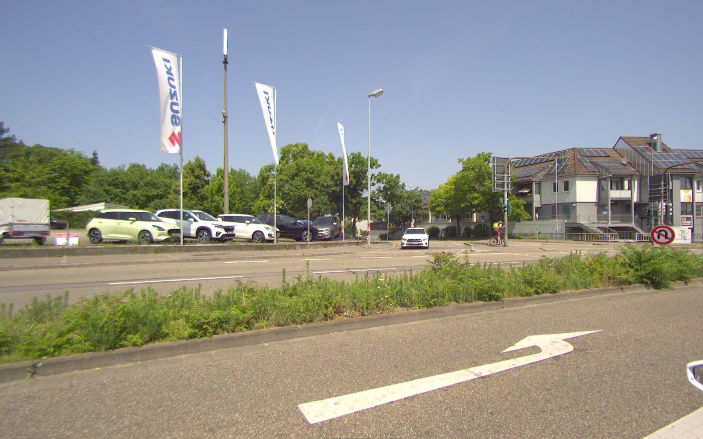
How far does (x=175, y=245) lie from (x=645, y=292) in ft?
51.1

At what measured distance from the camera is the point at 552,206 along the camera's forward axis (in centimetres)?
4705

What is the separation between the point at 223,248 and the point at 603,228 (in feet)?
153

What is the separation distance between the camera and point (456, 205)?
2102 inches

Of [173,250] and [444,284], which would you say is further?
[173,250]

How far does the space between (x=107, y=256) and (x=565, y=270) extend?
539 inches

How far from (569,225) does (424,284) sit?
44684 mm

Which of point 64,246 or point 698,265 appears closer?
point 698,265

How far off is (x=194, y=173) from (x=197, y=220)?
52415mm

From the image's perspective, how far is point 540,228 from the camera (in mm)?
46899

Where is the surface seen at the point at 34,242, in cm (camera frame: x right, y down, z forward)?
(-1133, 69, 1276)

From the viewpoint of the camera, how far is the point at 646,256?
31.9ft

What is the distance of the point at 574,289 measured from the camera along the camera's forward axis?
7756 millimetres

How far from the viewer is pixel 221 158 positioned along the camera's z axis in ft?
81.4

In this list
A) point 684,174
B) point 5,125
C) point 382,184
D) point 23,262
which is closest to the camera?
point 23,262

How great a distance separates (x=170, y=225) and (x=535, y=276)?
14.4 metres

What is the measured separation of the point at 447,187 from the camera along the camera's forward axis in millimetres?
54063

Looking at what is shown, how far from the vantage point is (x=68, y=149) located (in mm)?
68177

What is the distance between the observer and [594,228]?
1606 inches

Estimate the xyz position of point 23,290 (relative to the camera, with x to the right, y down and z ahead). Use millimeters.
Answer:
(-6328, 1256, 6904)

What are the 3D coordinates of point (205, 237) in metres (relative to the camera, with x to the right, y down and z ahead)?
(-6.92, 0.69, 16.74)

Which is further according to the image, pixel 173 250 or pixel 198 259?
pixel 173 250

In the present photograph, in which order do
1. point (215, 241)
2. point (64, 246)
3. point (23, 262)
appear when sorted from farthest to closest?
point (215, 241)
point (64, 246)
point (23, 262)
